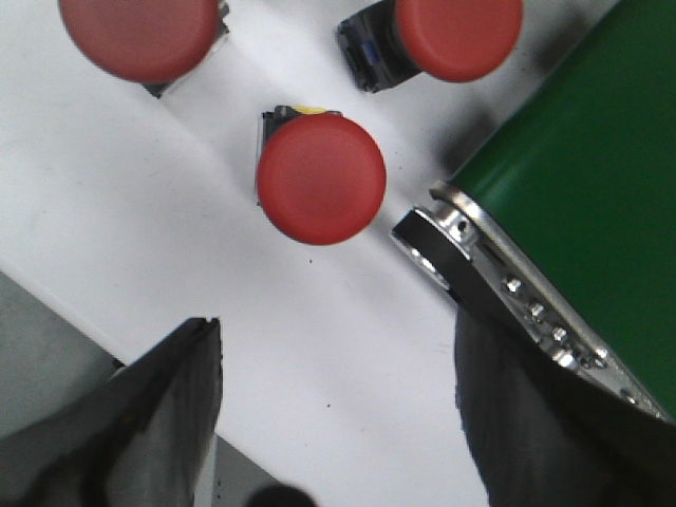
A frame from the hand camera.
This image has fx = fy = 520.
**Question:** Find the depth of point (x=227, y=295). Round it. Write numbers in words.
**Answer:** nine inches

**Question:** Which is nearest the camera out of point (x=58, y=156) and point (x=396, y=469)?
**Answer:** point (x=58, y=156)

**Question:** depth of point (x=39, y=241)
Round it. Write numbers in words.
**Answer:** eight inches

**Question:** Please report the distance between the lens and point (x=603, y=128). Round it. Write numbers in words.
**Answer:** seven inches

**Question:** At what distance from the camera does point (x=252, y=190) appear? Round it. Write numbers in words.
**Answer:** nine inches

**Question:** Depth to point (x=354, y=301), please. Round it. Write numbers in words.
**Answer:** ten inches

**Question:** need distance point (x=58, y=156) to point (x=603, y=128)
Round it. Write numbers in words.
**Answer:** eight inches

